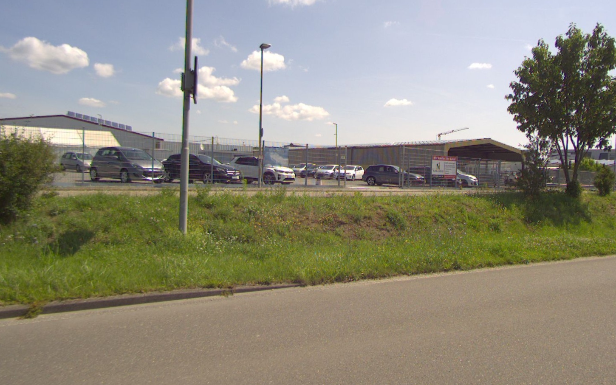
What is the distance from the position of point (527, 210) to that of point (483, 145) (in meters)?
41.4

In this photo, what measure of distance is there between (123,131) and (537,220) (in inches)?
2587

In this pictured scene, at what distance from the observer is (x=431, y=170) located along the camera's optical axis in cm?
2673

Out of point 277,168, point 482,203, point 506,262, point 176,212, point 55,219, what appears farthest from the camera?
point 277,168

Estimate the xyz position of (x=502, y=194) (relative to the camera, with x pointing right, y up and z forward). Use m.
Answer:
(6.69, -0.07, 14.12)

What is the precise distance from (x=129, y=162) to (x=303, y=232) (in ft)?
39.5

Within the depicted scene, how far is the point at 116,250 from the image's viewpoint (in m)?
6.38

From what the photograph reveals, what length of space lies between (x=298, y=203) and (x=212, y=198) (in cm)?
207

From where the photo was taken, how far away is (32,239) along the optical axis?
559 cm

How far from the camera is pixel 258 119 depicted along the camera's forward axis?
1968 centimetres

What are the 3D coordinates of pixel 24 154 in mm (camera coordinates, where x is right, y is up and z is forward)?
(-4296, 554, 6509)

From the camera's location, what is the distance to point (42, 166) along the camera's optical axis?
6951mm

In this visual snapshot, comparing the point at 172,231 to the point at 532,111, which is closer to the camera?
the point at 172,231

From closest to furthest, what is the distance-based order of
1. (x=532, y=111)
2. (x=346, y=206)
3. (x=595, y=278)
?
(x=595, y=278)
(x=346, y=206)
(x=532, y=111)

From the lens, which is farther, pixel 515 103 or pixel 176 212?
pixel 515 103

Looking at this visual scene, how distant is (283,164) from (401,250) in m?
15.5

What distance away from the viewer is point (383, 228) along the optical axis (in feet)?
33.4

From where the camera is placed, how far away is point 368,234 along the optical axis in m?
9.76

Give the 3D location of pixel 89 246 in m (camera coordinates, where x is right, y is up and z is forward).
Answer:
(-3.24, -0.77, 6.36)

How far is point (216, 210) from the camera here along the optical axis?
8619 mm

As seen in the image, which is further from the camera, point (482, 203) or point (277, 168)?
point (277, 168)

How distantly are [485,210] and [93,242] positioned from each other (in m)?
10.5

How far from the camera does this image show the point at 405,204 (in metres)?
11.4
